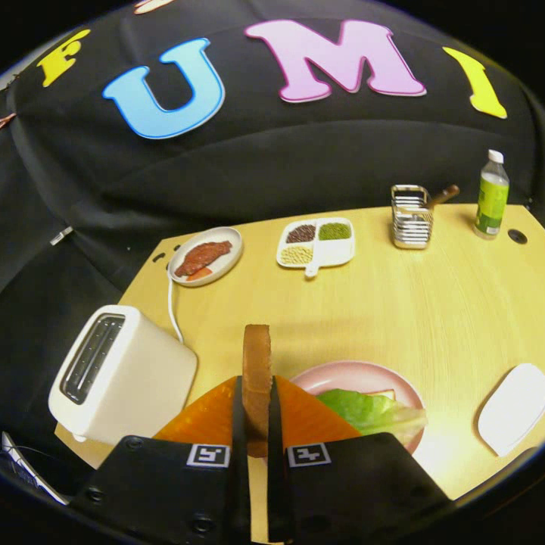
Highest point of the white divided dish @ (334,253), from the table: 0.019 m.
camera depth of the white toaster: 0.231 m.
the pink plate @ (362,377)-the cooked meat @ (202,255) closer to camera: The pink plate.
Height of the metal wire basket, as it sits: 0.106 m.
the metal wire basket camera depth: 0.365 m.
